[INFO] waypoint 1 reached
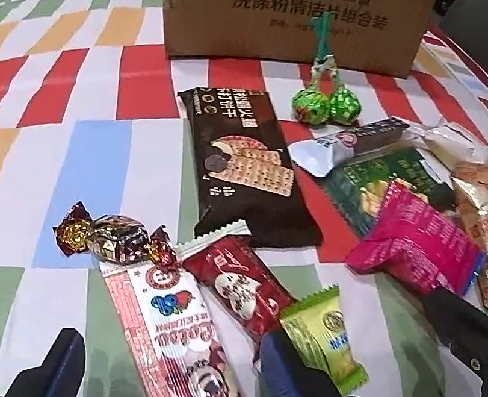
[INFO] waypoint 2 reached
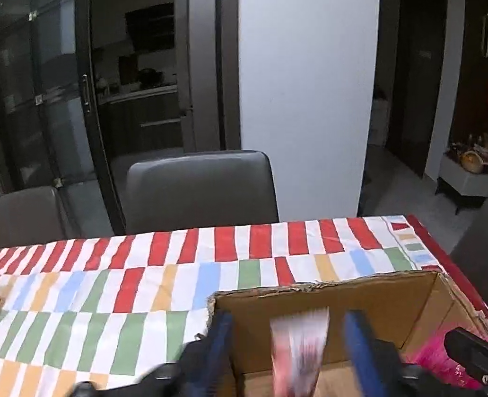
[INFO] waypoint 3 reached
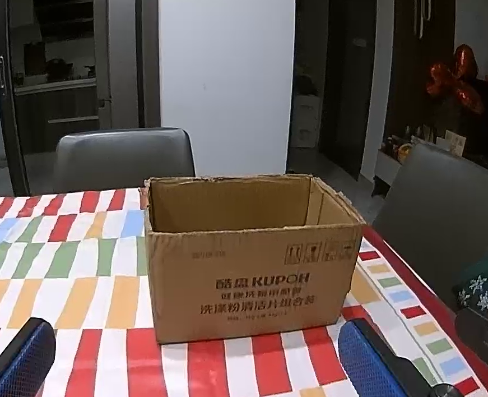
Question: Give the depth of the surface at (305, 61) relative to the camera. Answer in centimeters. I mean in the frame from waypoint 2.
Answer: 111.8 cm

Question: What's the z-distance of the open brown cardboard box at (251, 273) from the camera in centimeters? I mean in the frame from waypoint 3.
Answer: 34.4 cm

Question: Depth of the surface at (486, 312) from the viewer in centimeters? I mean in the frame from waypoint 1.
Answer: 17.2 cm

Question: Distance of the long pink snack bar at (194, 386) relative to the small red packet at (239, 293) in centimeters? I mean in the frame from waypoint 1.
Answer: 4.0 cm

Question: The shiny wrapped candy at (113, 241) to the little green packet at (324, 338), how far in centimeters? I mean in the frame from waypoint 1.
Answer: 9.4 cm

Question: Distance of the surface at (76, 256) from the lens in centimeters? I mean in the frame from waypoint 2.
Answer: 54.9 cm

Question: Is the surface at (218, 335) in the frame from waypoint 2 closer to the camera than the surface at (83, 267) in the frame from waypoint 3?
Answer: yes

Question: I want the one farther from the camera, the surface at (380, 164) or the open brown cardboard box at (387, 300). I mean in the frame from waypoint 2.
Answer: the surface at (380, 164)

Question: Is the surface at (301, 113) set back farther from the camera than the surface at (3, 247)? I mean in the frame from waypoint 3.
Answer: yes

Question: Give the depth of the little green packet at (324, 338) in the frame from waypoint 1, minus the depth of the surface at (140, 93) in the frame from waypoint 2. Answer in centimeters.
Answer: -283.2 cm

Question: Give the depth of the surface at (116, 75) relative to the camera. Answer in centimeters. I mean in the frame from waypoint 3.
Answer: 151.0 cm

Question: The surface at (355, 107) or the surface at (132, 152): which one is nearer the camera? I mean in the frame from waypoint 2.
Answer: the surface at (355, 107)

